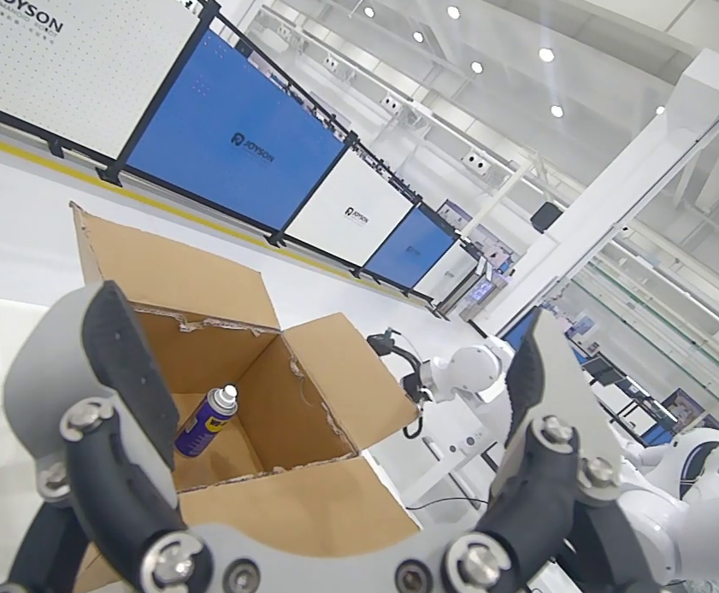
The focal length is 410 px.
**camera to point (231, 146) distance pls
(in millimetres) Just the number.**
2795

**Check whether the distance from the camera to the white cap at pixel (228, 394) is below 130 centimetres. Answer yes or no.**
yes

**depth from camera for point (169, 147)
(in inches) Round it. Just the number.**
99

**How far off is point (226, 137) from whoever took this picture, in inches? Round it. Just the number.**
107

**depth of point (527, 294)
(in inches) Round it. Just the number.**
305

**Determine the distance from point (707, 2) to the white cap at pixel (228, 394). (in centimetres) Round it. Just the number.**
1011

